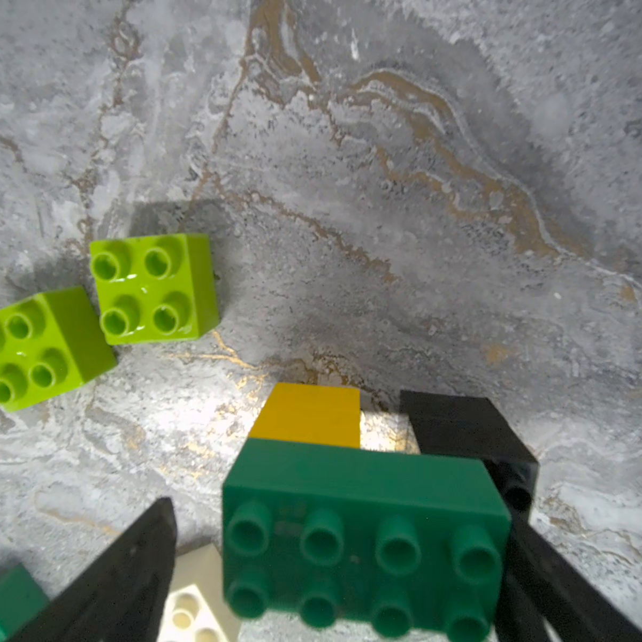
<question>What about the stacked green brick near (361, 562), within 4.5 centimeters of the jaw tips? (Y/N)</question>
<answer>Y</answer>
